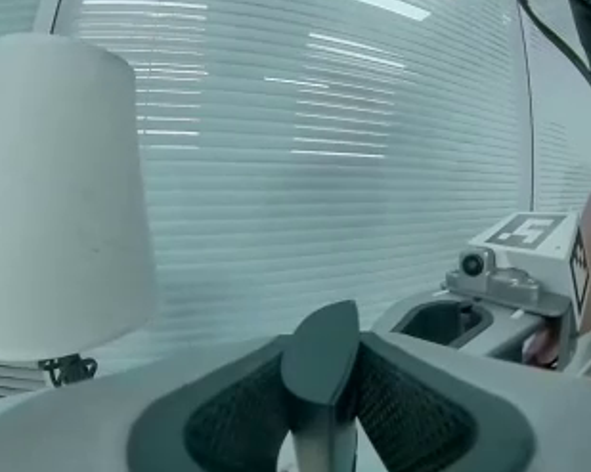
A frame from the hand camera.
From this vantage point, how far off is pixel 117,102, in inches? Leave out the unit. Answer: 6.5
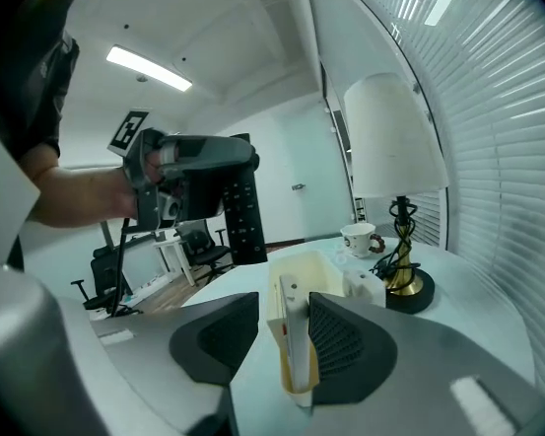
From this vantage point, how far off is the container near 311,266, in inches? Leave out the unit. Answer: 12.7
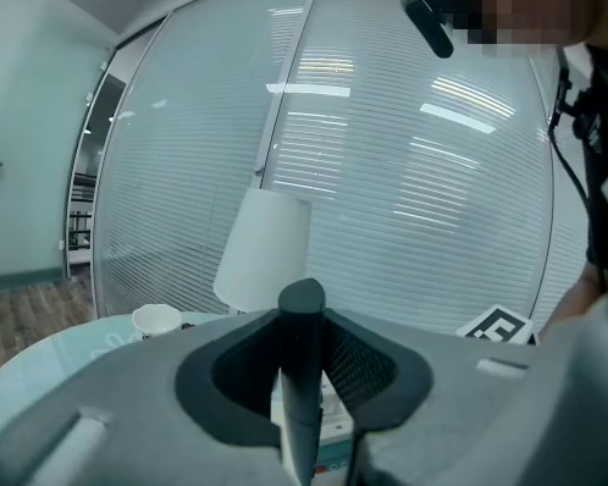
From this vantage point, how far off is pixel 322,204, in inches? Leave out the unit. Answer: 20.4
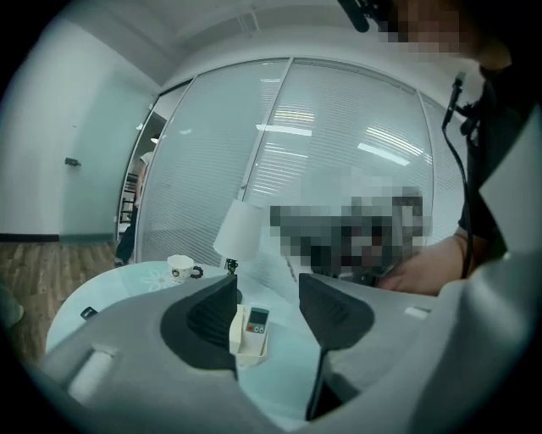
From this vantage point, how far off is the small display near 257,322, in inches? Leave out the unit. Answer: 9.9
